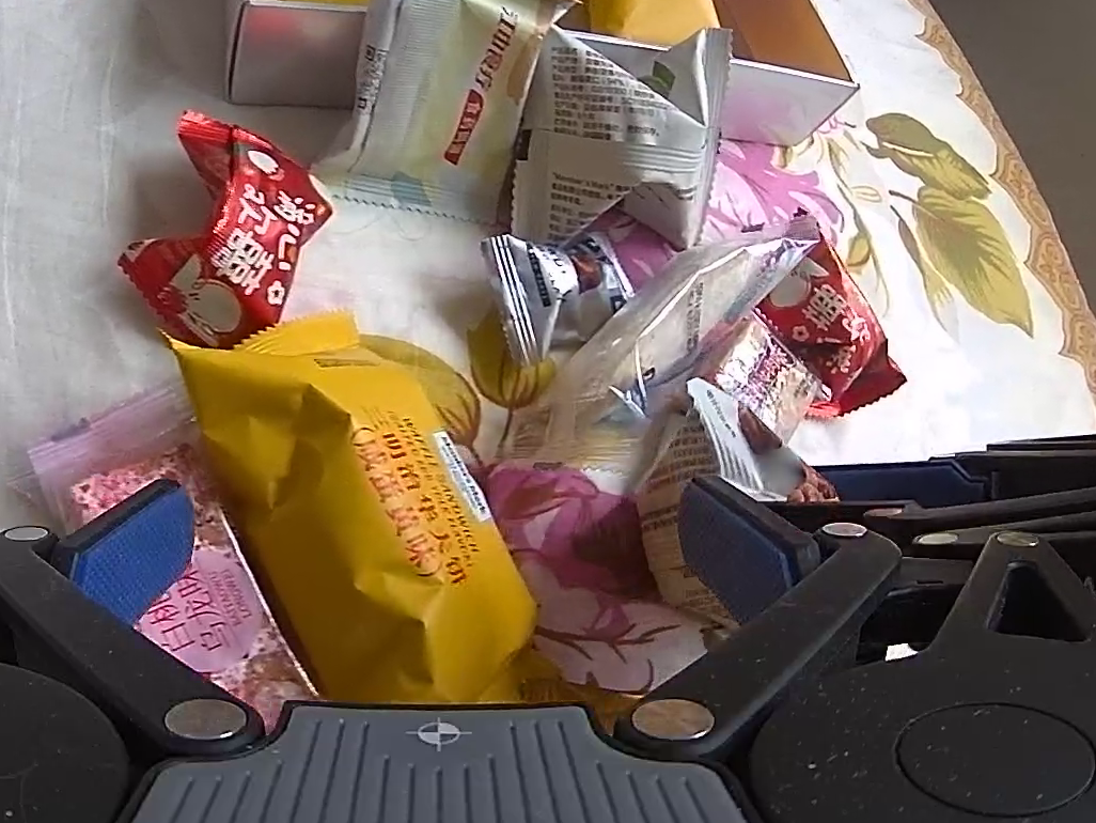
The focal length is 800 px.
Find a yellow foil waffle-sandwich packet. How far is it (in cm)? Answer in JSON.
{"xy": [379, 507], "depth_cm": 15.6}
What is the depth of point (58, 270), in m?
0.208
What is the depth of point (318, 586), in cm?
15.8
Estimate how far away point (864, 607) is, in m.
0.076
